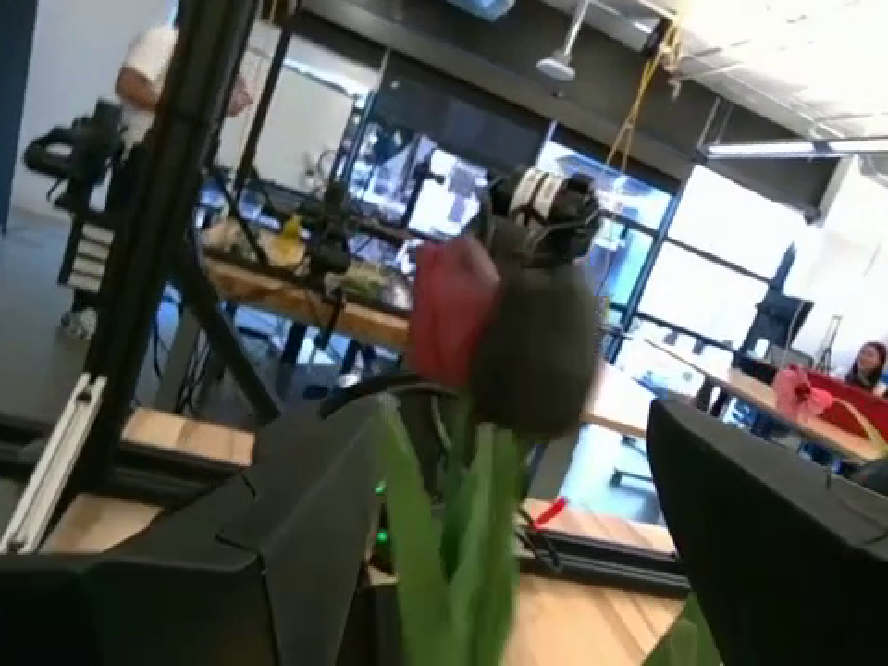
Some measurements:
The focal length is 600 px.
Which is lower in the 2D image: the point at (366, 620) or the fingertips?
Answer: the point at (366, 620)
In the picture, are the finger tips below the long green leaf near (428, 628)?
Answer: no
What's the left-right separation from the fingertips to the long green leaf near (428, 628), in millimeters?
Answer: left by 23 millimeters
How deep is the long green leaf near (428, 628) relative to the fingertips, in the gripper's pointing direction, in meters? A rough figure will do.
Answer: 0.03 meters
